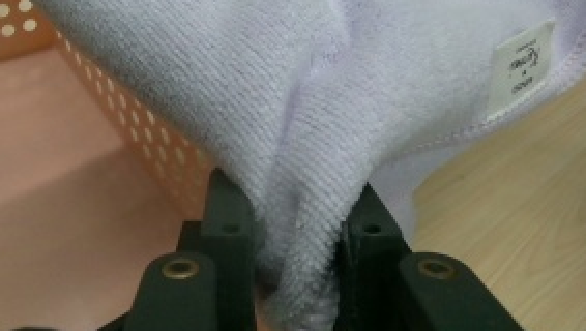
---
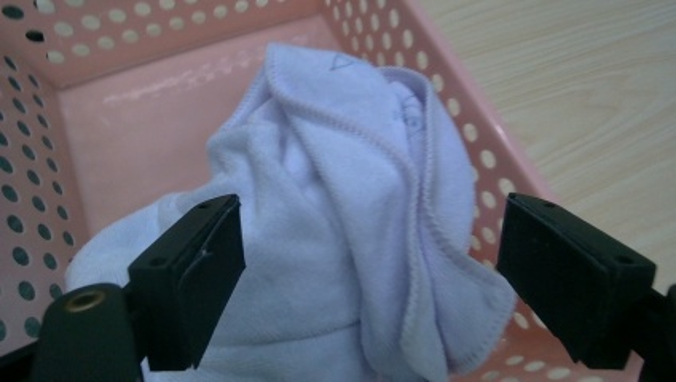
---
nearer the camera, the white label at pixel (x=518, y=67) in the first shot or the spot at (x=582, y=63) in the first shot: The white label at pixel (x=518, y=67) in the first shot
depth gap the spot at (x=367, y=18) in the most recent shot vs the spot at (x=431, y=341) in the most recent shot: 9.6 cm
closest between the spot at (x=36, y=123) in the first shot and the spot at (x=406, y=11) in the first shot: The spot at (x=406, y=11) in the first shot
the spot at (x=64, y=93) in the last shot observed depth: 22.5 cm
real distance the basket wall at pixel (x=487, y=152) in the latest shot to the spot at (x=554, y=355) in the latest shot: 9.1 cm
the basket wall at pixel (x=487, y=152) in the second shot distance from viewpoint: 15.4 cm
